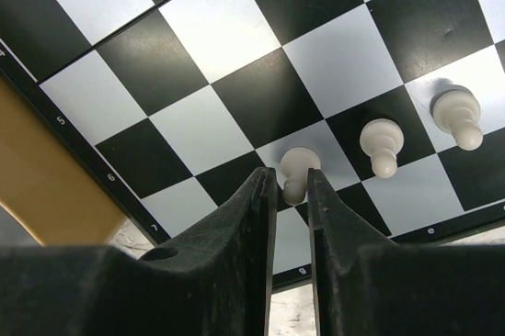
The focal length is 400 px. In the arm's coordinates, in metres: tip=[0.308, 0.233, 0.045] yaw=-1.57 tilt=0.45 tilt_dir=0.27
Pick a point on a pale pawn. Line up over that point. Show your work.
Pale pawn: at (299, 162)
Spot straight below the gripper: (290, 176)
Gap right in the picture ≈ 0.002 m
Gap up in the picture ≈ 0.001 m
Picture right, in the arm's axes = (cos(yaw), sin(yaw)) = (cos(-1.57), sin(-1.57)) = (0.001, -1.000)
Picture up, in the arm's axes = (-sin(yaw), cos(yaw)) = (1.000, 0.001)
Move = gap right × picture right + gap up × picture up = 0.002 × (0.001, -1.000) + 0.001 × (1.000, 0.001) = (0.001, -0.002) m
New position = tip + move = (0.308, 0.233) + (0.001, -0.002) = (0.309, 0.231) m
Distance to move = √(0.001² + (-0.002)²) = 0.002 m
Already lined up (within 0.02 m)? 0.002 < 0.02, so yes
